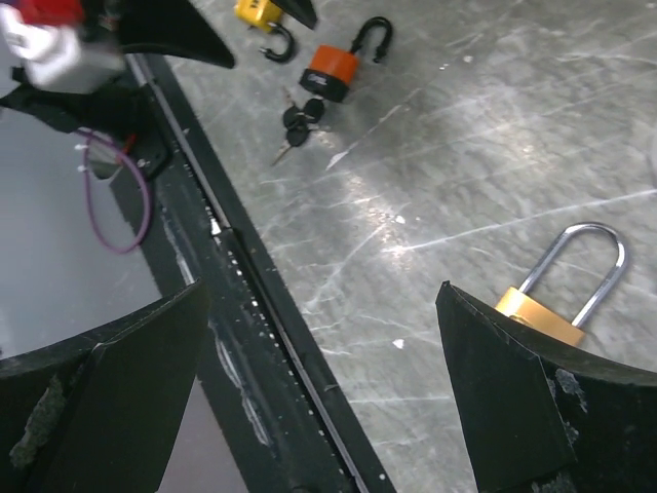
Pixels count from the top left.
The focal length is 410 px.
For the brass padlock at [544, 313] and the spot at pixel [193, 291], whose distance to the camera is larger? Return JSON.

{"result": "brass padlock at [544, 313]"}

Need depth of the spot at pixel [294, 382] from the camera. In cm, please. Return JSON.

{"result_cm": 39.4}

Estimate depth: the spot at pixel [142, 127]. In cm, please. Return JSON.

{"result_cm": 50.4}

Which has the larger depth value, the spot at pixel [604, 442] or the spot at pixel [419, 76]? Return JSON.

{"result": "spot at pixel [419, 76]"}

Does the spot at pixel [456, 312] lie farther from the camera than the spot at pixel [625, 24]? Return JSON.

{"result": false}

